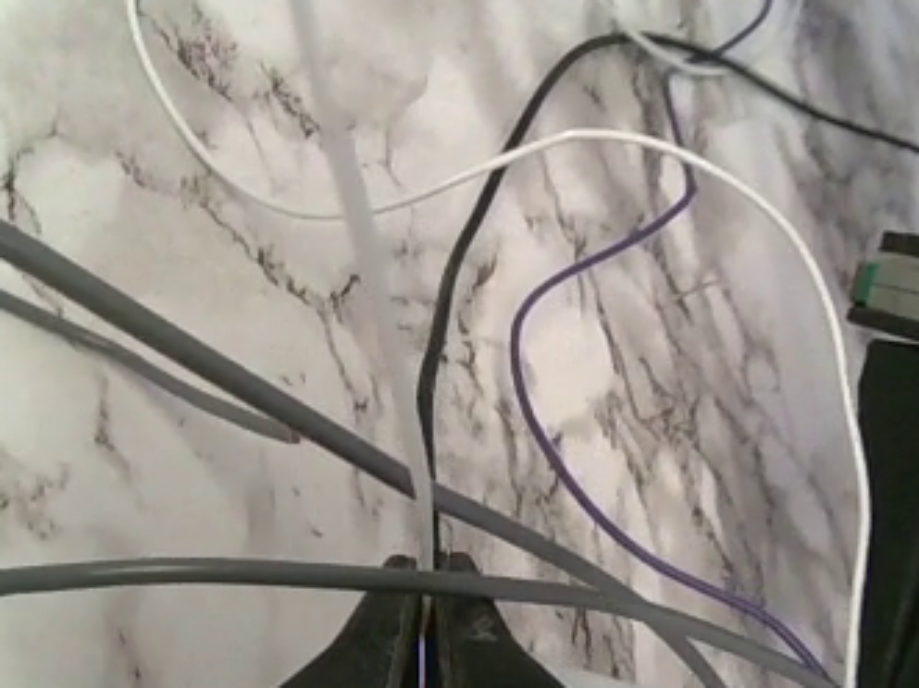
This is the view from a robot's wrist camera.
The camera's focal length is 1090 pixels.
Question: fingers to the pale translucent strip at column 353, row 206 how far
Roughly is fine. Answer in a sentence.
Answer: From the fingertips, the distance to the pale translucent strip at column 353, row 206 comes to 97 mm.

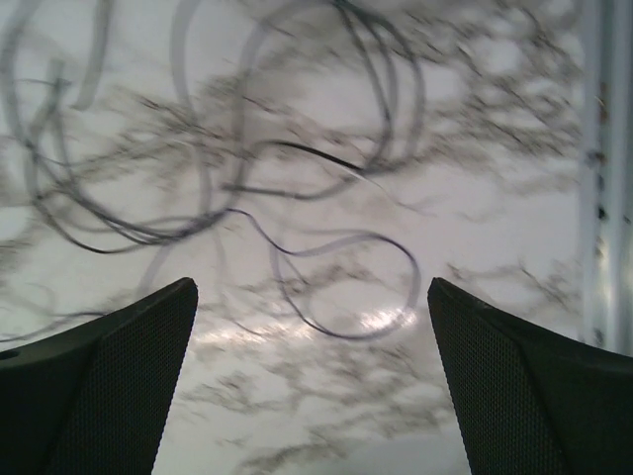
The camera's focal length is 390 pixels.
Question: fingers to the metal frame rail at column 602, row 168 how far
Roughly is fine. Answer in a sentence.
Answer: From the fingertips, the distance to the metal frame rail at column 602, row 168 comes to 256 mm.

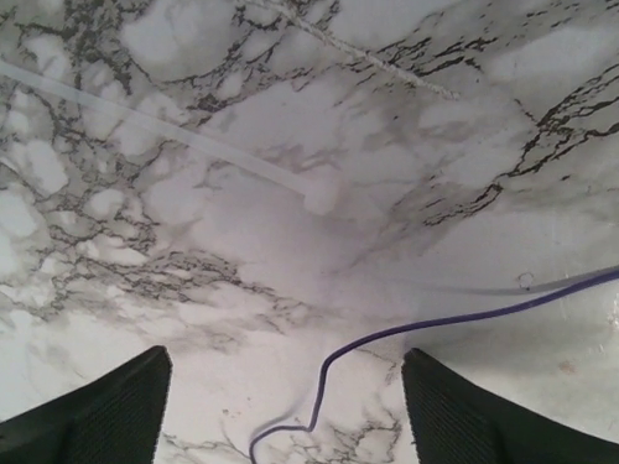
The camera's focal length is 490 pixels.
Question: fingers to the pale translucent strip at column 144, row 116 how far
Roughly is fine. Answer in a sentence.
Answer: From the fingertips, the distance to the pale translucent strip at column 144, row 116 comes to 86 mm.

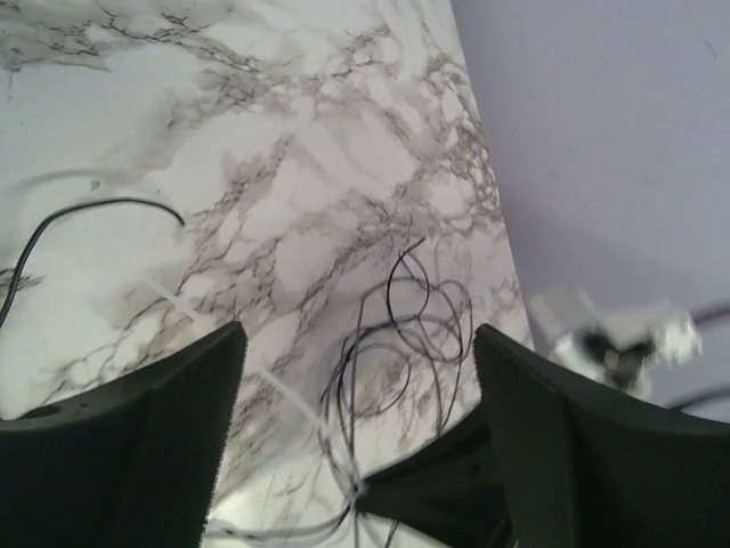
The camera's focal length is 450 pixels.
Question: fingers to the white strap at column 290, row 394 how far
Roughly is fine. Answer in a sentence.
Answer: From the fingertips, the distance to the white strap at column 290, row 394 comes to 186 mm.

